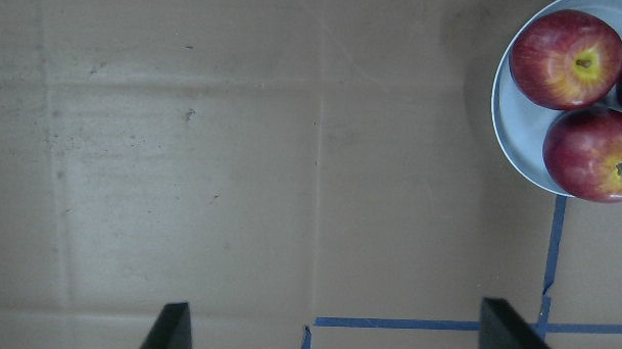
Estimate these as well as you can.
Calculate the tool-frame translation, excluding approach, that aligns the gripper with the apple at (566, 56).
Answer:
It's 188 mm right and 101 mm up in the gripper's frame.
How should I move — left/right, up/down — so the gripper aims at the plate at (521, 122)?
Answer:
It needs 188 mm right and 47 mm up.
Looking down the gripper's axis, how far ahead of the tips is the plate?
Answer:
Estimated 276 mm.
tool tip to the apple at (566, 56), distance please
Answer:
Something like 299 mm.
